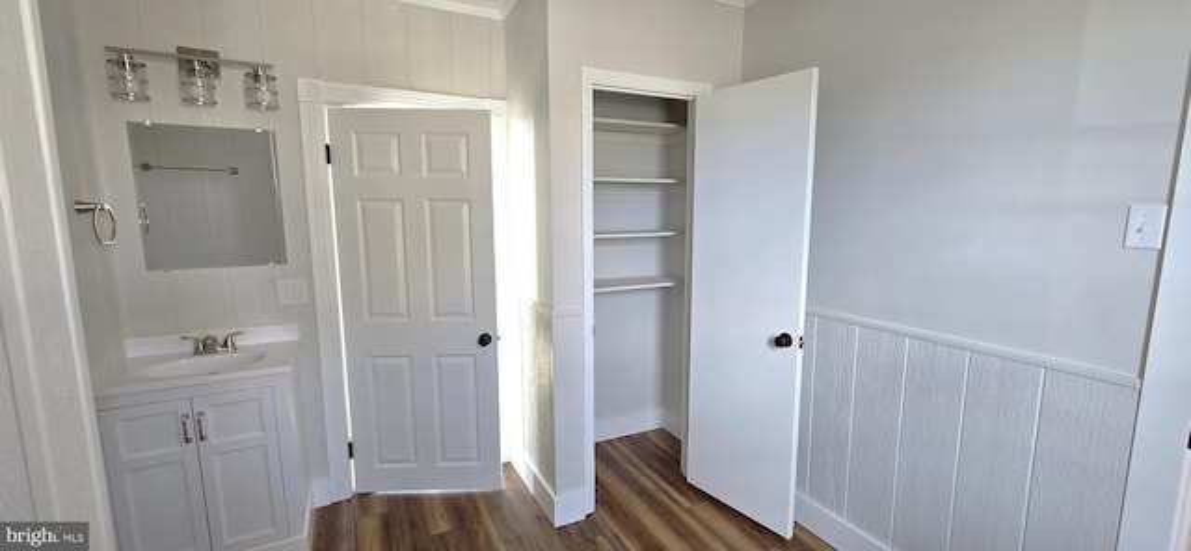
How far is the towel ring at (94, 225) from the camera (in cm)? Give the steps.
Opposite edges: (82, 200), (113, 244)
Physical size ≈ 20.2 cm
Size in pixels = sqrt((113 - 82)^2 + (244 - 200)^2) = 54 px
Focal length ≈ 490 px
Depth = focal length * physical size / size in pixels = 490 * 20.2 / 54 = 183.3 cm
